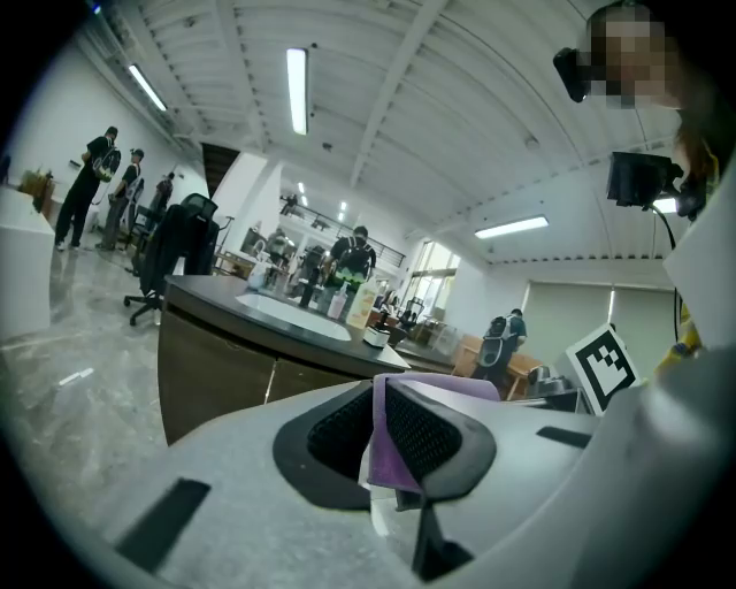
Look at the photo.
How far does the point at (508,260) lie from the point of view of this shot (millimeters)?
about 3360mm
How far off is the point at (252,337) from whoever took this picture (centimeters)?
about 40.1cm
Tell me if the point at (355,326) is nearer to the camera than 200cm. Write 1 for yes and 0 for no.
1
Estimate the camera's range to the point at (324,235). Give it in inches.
about 183.6in
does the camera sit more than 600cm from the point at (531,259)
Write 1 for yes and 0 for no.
0
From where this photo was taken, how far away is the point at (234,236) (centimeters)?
about 243.0cm
